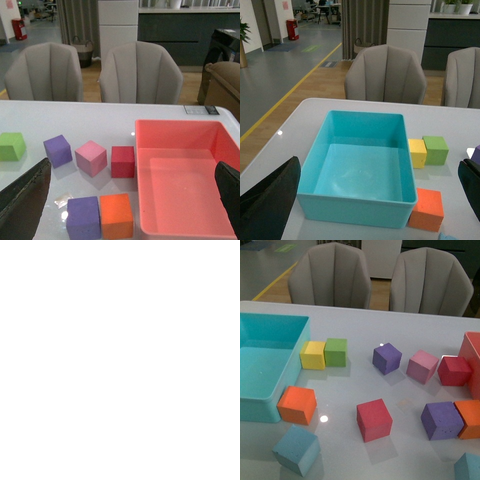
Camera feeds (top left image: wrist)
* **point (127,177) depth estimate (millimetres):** 536
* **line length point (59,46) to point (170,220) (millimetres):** 1003
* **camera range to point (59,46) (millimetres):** 1085
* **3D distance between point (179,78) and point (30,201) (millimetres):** 1027
